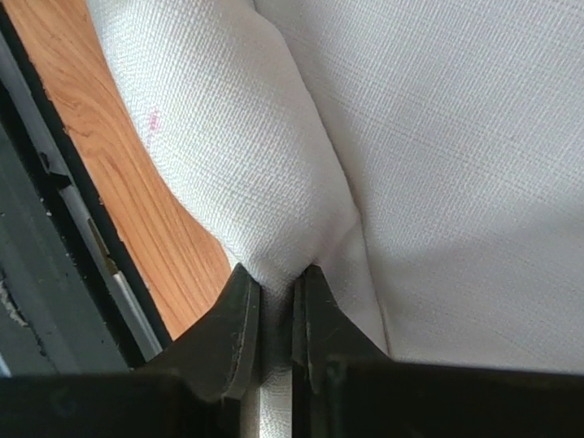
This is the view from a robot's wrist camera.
how far left or right do the fingers have to go to be in line with the cloth at (465, 110)
(Unit: centimetres) Reply in plain English.
The left/right gap between the gripper fingers and the cloth at (465, 110) measures 4.5 cm to the right.
How far does the hand need to go straight ahead to be even with the cloth at (465, 110)? (Unit: centimetres) Reply in plain English.
Looking down the gripper's axis, the fingertips are behind the cloth at (465, 110) by 1.4 cm.
